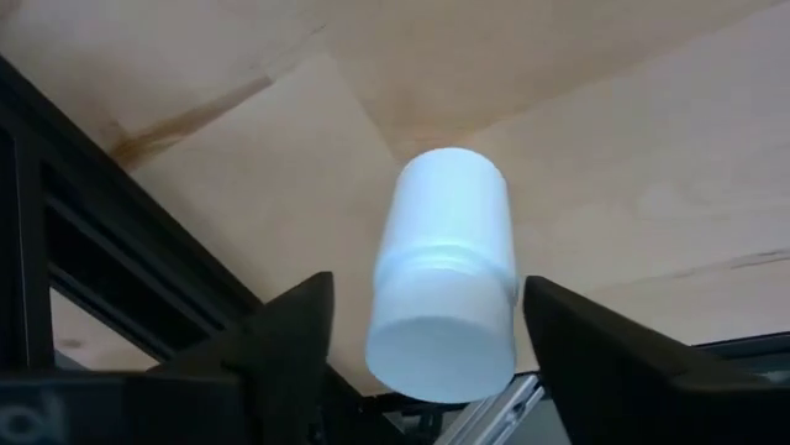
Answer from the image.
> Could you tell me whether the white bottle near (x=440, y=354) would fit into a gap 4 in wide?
yes
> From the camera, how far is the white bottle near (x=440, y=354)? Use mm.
I'd say 104 mm.
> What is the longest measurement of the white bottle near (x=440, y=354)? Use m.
About 0.082 m.
